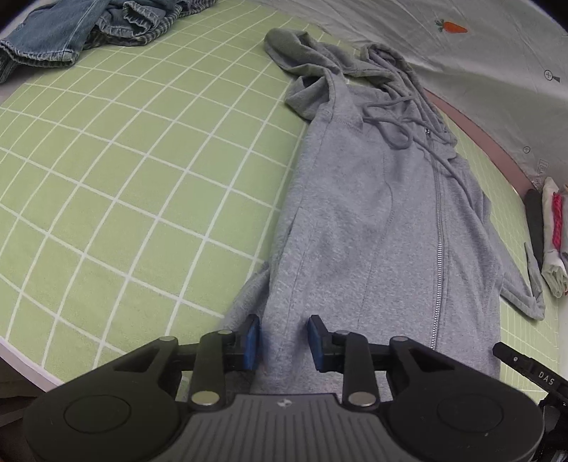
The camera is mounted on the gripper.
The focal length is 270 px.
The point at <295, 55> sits 28 centimeters from the camera.
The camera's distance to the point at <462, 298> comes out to 25 centimeters.
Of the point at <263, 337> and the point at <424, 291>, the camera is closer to the point at <263, 337>.
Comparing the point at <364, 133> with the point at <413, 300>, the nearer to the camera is the point at <413, 300>.
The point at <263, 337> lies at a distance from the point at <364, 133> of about 25 centimeters.
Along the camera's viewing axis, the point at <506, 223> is 44 centimeters out.
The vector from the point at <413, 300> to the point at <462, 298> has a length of 9 centimeters.
